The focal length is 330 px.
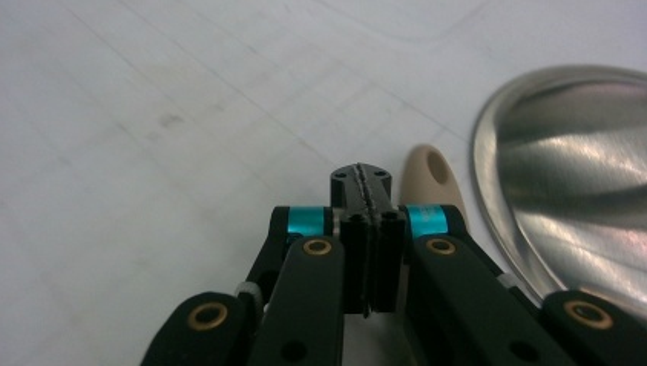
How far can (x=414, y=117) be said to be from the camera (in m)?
0.144

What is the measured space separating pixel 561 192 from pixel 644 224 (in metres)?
0.026

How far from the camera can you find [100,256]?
107 mm

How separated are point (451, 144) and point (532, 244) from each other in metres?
0.048

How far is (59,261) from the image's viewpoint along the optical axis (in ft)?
0.348

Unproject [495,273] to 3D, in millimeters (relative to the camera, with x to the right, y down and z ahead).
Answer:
(32, 17, 62)

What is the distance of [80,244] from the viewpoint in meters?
0.109

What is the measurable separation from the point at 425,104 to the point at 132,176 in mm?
123

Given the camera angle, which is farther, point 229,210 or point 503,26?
point 503,26

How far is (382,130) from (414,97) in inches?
1.03

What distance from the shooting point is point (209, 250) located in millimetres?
110

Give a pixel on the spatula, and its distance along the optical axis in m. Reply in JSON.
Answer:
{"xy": [430, 173], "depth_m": 0.095}

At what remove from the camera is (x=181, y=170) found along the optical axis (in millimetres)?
126

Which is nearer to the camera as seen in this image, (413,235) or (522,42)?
(413,235)

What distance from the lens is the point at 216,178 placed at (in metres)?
0.124

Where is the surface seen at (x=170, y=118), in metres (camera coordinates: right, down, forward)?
(-0.064, -0.027, 0.139)

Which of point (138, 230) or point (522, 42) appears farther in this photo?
point (522, 42)

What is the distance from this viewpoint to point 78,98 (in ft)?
0.470
